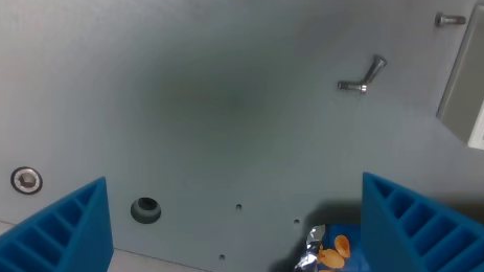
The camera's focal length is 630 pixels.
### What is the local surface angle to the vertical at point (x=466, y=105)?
1°

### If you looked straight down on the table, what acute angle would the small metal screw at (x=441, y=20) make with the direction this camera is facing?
85°

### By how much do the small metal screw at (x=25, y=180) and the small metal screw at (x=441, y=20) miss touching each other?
23.6 centimeters

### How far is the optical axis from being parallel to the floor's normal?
23°

